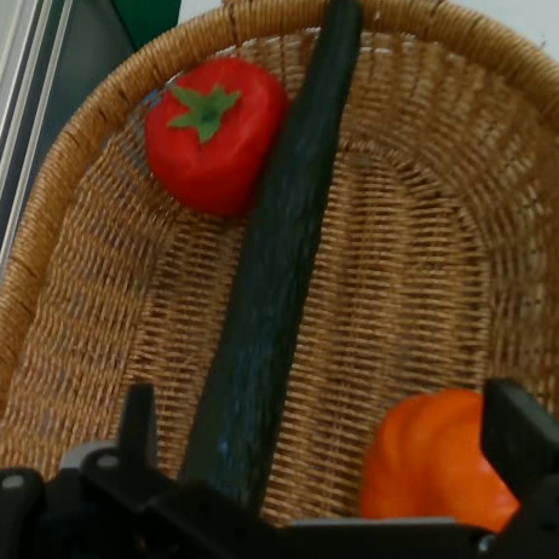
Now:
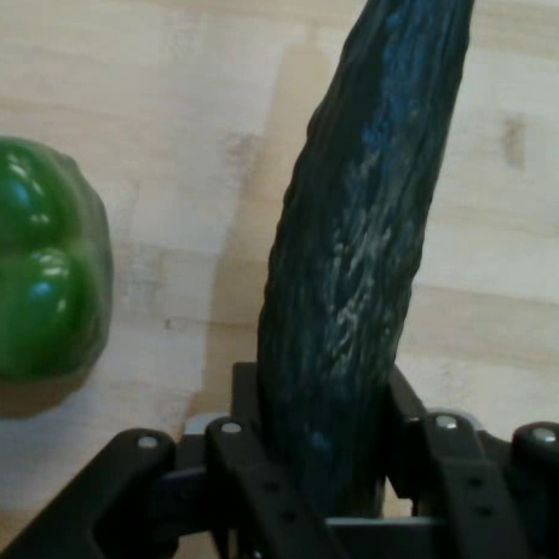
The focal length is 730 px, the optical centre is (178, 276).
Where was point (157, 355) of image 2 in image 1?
out of view
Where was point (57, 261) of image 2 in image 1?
out of view
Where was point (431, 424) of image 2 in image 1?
on the gripper
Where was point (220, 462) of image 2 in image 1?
on the gripper
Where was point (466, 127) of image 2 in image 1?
out of view
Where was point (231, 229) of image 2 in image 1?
out of view
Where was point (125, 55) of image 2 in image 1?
out of view
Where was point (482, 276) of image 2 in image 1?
out of view
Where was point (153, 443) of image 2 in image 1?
on the gripper
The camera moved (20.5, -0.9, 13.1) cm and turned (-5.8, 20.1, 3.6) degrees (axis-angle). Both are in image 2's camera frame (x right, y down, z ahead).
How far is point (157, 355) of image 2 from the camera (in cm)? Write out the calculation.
In image 1: out of view, so can't triangulate
Depth ~ 24.1 cm
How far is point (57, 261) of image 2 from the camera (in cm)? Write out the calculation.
In image 1: out of view, so can't triangulate
Depth ~ 17.7 cm
